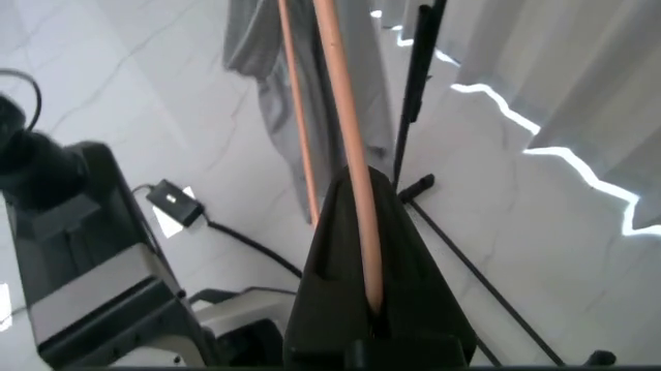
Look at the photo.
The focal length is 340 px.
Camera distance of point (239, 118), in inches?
Approximately 58.6 in.
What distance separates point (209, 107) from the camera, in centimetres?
Approximately 152.9 cm.
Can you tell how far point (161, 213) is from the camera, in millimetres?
Approximately 1265 mm.
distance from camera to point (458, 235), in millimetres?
Approximately 1153 mm.
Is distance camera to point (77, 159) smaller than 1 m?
Yes.
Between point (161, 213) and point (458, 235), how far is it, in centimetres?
Approximately 109.5 cm.
